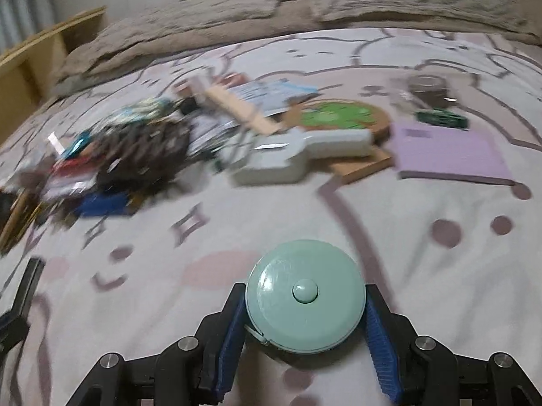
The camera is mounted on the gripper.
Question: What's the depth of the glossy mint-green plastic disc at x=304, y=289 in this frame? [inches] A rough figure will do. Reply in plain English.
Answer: The camera depth at the glossy mint-green plastic disc at x=304, y=289 is 4 inches.

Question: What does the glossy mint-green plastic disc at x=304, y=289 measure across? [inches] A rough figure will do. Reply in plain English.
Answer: The glossy mint-green plastic disc at x=304, y=289 measures 2 inches across.

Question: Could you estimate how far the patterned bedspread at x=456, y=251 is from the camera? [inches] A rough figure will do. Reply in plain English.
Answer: Relative to the camera, the patterned bedspread at x=456, y=251 sits at a depth of 5 inches.

